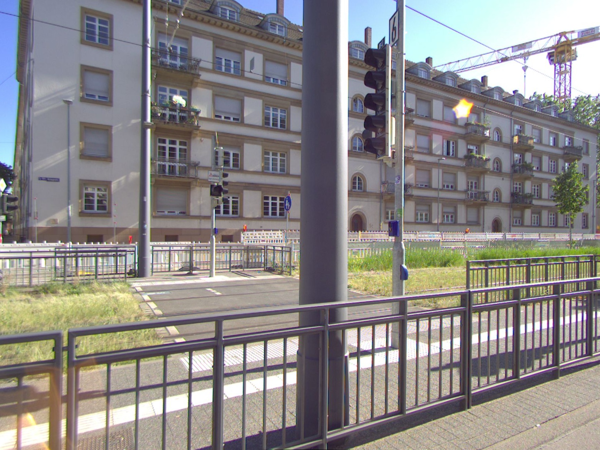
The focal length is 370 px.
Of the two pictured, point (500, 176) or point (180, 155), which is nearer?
point (180, 155)

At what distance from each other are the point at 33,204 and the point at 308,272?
1673cm

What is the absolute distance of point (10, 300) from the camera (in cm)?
742

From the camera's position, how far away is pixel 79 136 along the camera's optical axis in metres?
21.3

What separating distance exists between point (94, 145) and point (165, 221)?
5782mm

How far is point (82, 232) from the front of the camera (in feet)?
70.0

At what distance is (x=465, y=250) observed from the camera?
65.1 ft

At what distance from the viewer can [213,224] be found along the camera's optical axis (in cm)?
2498

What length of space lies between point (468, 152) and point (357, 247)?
83.5 feet

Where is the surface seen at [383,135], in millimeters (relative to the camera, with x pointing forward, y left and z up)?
(4549, -1034, 1058)

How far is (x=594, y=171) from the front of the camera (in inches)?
2286

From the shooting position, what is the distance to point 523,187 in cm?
4234

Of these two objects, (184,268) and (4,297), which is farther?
(184,268)

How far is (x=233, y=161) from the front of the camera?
1033 inches

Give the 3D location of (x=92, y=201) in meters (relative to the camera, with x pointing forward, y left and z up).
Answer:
(21.84, 12.10, 1.34)

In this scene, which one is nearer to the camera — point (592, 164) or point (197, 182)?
point (197, 182)

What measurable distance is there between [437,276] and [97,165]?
19.8 m

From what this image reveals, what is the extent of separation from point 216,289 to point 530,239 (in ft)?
73.8

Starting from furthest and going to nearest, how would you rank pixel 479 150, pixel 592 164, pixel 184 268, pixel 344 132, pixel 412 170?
pixel 592 164 > pixel 479 150 > pixel 412 170 > pixel 184 268 > pixel 344 132

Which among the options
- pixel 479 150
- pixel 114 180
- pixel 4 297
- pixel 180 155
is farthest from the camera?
pixel 479 150

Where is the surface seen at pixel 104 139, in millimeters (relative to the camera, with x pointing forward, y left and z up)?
(22052, 11545, 4824)

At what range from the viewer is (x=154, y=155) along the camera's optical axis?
23108 mm

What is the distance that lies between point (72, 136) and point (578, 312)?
2392cm
